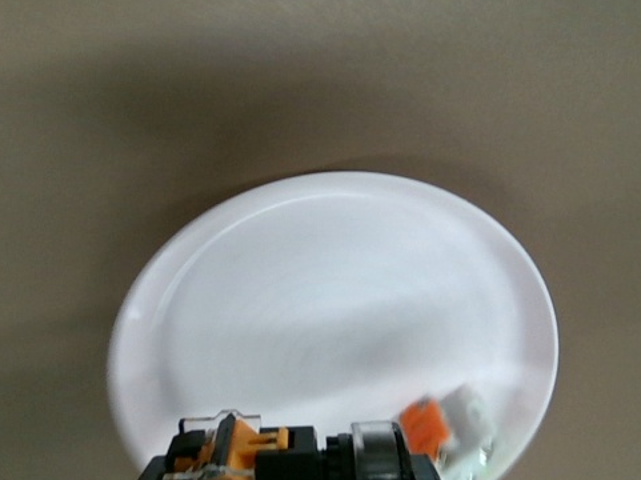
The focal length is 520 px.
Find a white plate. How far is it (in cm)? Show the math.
Position in the image: (324, 300)
Opposite edges: (123, 306), (557, 348)
Apparent size = sqrt((557 - 123)^2 + (348 - 306)^2) = 436 px
Real size ≈ 18.4 cm
Depth = focal length * real size / apparent size = 520 * 18.4 / 436 = 21.9 cm
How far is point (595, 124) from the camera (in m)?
0.201
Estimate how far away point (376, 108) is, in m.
0.192
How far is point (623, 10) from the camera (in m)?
0.184
